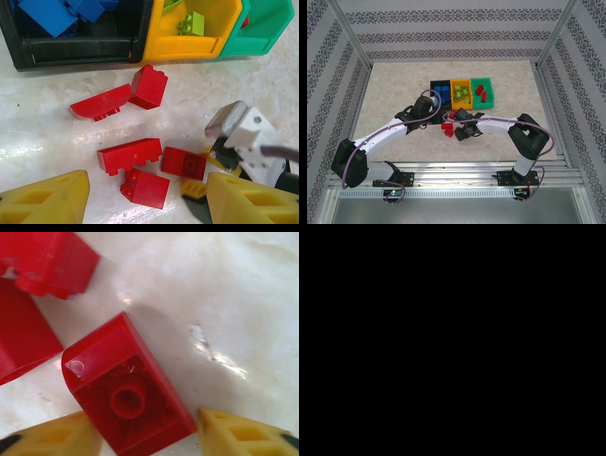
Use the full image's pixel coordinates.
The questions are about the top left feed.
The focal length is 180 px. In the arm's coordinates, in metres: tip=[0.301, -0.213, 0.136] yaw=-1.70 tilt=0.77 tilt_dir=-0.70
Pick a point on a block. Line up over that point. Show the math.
Block: pixel (149, 86)
Going straight down, the gripper lands at: (101, 163)
Error right in the picture ~ 0.048 m
Error up in the picture ~ 0.082 m
Picture right, in the arm's axes = (cos(yaw), sin(yaw)) = (cos(-1.70), sin(-1.70)) = (-0.129, -0.992)
Picture up, in the arm's axes = (-sin(yaw), cos(yaw)) = (0.992, -0.129)
Move = error right * picture right + error up * picture up = 0.048 * (-0.129, -0.992) + 0.082 * (0.992, -0.129) = (0.075, -0.058) m
Target = tip + move = (0.301, -0.213) + (0.075, -0.058) = (0.376, -0.271) m
Length of the move = sqrt(0.075**2 + (-0.058)**2) = 0.095 m
Lined up to begin with (within 0.02 m)? 0.095 >= 0.02, so no
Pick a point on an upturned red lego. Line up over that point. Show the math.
Upturned red lego: pixel (183, 163)
Going straight down, the gripper lands at: (101, 163)
Error right in the picture ~ 0.098 m
Error up in the picture ~ -0.004 m
Picture right, in the arm's axes = (cos(yaw), sin(yaw)) = (cos(-1.70), sin(-1.70)) = (-0.129, -0.992)
Picture up, in the arm's axes = (-sin(yaw), cos(yaw)) = (0.992, -0.129)
Move = error right * picture right + error up * picture up = 0.098 * (-0.129, -0.992) + (-0.004) * (0.992, -0.129) = (-0.017, -0.097) m
Target = tip + move = (0.301, -0.213) + (-0.017, -0.097) = (0.284, -0.310) m
Length of the move = sqrt((-0.017)**2 + (-0.097)**2) = 0.098 m
Lined up to begin with (within 0.02 m)? 0.098 >= 0.02, so no
